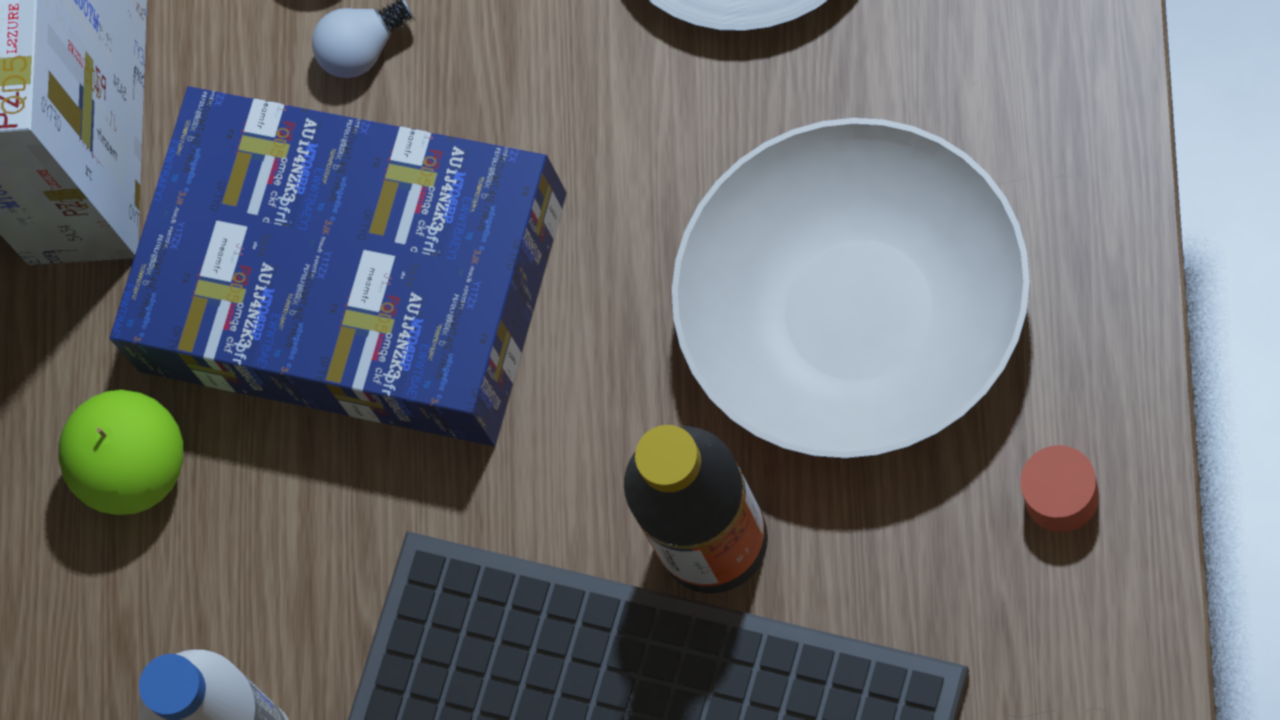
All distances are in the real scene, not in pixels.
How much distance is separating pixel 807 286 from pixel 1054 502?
0.183 meters

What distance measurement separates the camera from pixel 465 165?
7.088 feet

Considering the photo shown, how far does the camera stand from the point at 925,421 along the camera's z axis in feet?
6.920

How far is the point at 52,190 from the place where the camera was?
2141mm

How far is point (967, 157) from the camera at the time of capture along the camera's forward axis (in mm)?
2132

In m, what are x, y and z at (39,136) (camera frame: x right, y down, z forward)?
(-0.300, -0.112, 2.075)

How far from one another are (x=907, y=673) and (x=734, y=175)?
27.6 cm

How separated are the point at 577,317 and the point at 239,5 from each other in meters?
0.269

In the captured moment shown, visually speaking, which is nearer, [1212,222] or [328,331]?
[328,331]

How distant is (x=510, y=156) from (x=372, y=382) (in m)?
0.139

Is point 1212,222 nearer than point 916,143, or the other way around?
point 916,143

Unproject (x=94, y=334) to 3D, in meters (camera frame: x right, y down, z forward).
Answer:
(-0.293, -0.014, 2.229)

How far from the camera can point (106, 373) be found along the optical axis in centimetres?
222.1

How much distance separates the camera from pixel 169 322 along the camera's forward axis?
7.089ft

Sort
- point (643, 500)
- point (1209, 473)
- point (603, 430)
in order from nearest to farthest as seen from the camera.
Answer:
point (643, 500) < point (603, 430) < point (1209, 473)

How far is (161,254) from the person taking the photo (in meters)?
2.174

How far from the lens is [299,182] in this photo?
217.3 centimetres
